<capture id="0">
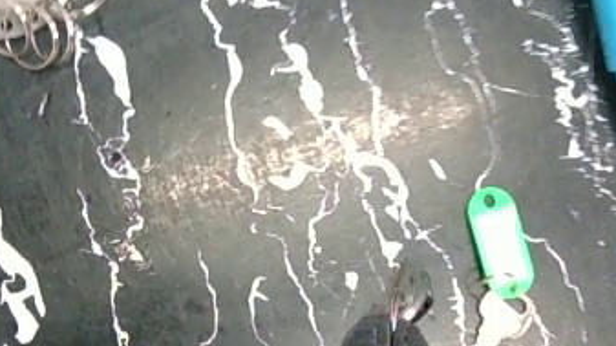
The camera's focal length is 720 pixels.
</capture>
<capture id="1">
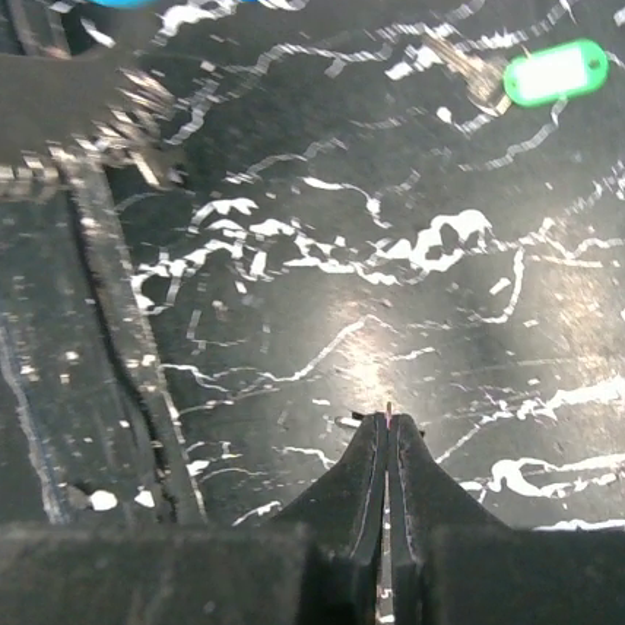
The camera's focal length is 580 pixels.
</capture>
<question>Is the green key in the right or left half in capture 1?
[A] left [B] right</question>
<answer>B</answer>
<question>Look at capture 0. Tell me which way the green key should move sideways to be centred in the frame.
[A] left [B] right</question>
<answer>A</answer>
